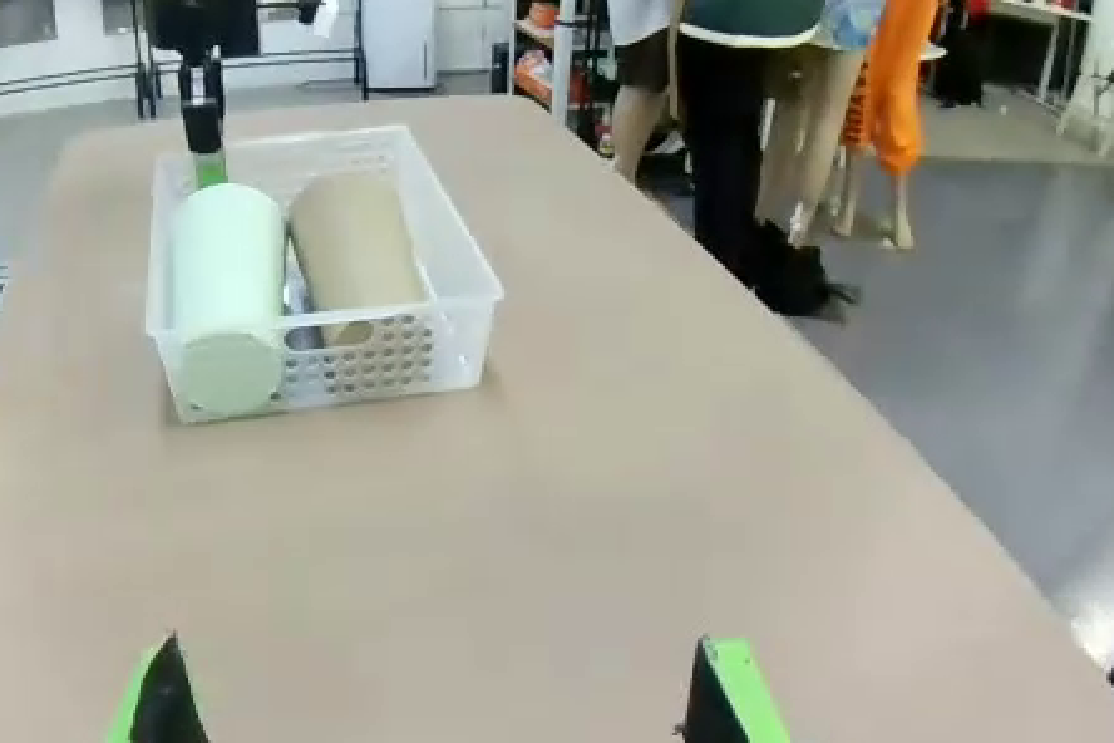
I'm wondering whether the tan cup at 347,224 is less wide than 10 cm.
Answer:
yes
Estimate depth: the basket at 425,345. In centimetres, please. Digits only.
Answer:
55.2
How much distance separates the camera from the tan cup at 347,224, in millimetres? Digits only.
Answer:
588
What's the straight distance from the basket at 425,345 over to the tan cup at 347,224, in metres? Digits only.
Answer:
0.102
